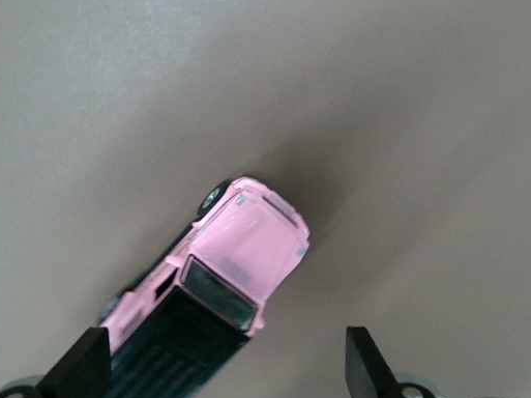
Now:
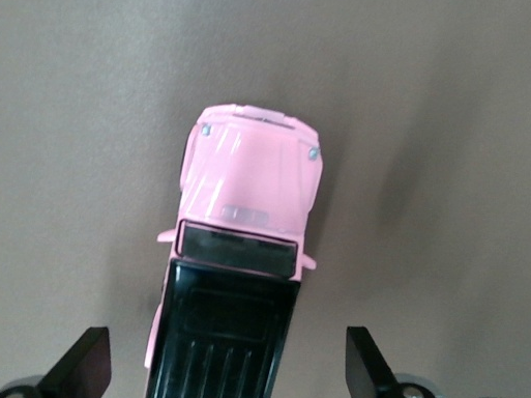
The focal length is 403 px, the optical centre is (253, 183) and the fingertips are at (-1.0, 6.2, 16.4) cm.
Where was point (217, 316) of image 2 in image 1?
[185, 337]
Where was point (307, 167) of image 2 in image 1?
[293, 259]
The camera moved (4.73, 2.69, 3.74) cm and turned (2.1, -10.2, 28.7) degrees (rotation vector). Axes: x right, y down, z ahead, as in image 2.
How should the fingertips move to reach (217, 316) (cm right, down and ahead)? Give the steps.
In image 1: (185, 337)
Lens distortion: small
Without the rotation = (185, 337) rotated by (-2.1, 10.2, -28.7) degrees = (341, 350)
Disparity in x = 341 - 217 = 124 px
Pixels from centre = 341 - 253 = 88 px
Depth = (focal length · move right - pixels from centre · move ahead) / disparity = (403 · 4.73 - 88 · 3.74) / 124 = (1906.19 - 329.12) / 124 = 1577.07 / 124 = 12.7 cm
Right of the camera = (x - centre x) · depth / focal length = (217 - 253) · 12.7 / 403 = -1.1 cm
Down from the camera = (y - centre y) · depth / focal length = (316 - 183) · 12.7 / 403 = 4.2 cm
Offset = (right, down, depth) - fingertips = (-1.1, 4.2, 12.7) - (-1.0, 6.2, 16.4) = (-0.1, -2.0, -3.7) cm
Between the fingers? no
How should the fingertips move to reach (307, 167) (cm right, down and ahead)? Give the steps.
In image 1: (293, 259)
Lens distortion: small
Without the rotation = (293, 259) rotated by (-2.1, 10.2, -28.7) degrees = (403, 229)
Disparity in x = 403 - 307 = 96 px
Pixels from centre = 403 - 253 = 150 px
Depth = (focal length · move right - pixels from centre · move ahead) / disparity = (403 · 4.73 - 150 · 3.74) / 96 = (1906.19 - 561) / 96 = 1345.19 / 96 = 14.0 cm
Right of the camera = (x - centre x) · depth / focal length = (307 - 253) · 14.0 / 403 = 1.9 cm
Down from the camera = (y - centre y) · depth / focal length = (167 - 183) · 14.0 / 403 = -0.6 cm
Offset = (right, down, depth) - fingertips = (1.9, -0.6, 14.0) - (-1.0, 6.2, 16.4) = (2.9, -6.8, -2.4) cm
Between the fingers? no
